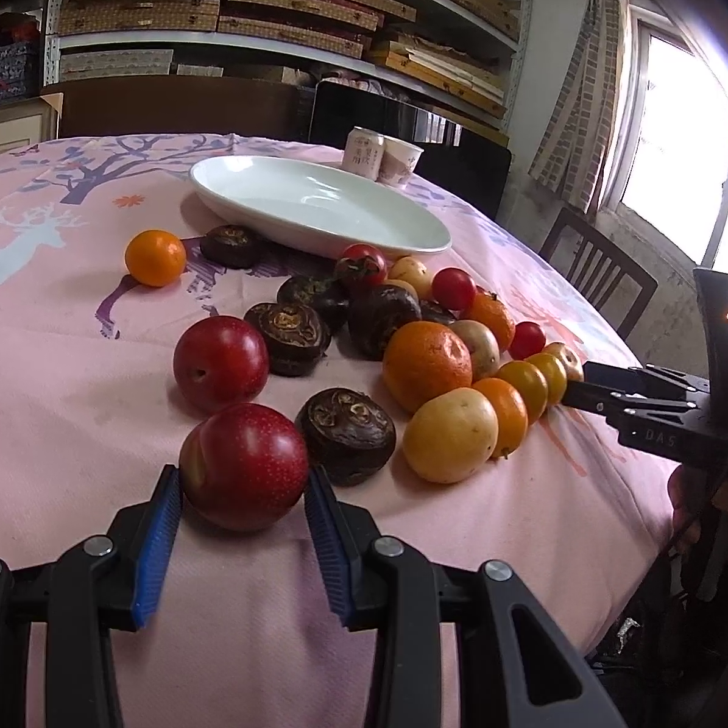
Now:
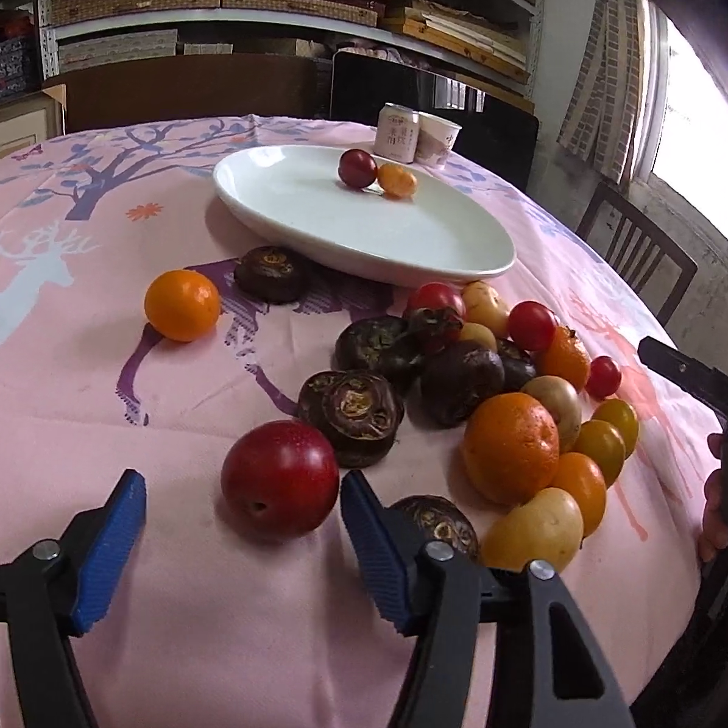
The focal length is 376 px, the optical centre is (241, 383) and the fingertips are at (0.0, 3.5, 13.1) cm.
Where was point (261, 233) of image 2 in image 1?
[225, 215]
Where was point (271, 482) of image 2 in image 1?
[211, 353]
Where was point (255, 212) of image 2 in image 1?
[220, 196]
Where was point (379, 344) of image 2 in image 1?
[313, 291]
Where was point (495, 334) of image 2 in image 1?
[419, 293]
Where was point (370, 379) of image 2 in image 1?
[300, 307]
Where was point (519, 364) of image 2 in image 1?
[440, 316]
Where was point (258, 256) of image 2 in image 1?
[220, 231]
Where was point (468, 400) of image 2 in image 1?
[387, 331]
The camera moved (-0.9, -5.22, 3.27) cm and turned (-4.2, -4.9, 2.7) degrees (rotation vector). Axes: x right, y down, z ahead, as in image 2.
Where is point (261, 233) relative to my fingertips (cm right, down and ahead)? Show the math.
Match in image 1: (225, 215)
Lens distortion: too large to triangulate
Estimated depth: about 22.1 cm
Right of the camera: about 1.2 cm
Down from the camera: about -9.4 cm
Offset = (right, down, depth) - fingertips = (1.2, -9.4, 22.1) - (0.0, 3.5, 13.1) = (1.2, -12.9, 9.0) cm
Between the fingers? no
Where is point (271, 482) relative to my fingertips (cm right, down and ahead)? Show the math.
Match in image 1: (211, 353)
Lens distortion: small
With the camera's turn undone = (211, 353) rotated by (4.2, 4.9, -2.7) degrees = (241, 326)
Parallax in y = 326 - 482 = -156 px
Pixels from centre = 326 - 383 = -57 px
Depth = (focal length * move down - pixels from centre * move ahead) / parallax = (376 * (-5.22) - (-57) * 3.27) / (-156) = (-1962.72 - (-186.39)) / (-156) = -1776.33 / (-156) = 11.4 cm
Right of the camera = (x - centre x) * depth / focal length = (271 - 241) * 11.4 / 376 = 0.9 cm
Down from the camera = (y - centre y) * depth / focal length = (482 - 383) * 11.4 / 376 = 3.0 cm
Offset = (right, down, depth) - fingertips = (0.9, 3.0, 11.4) - (0.0, 3.5, 13.1) = (0.9, -0.5, -1.7) cm
Between the fingers? yes
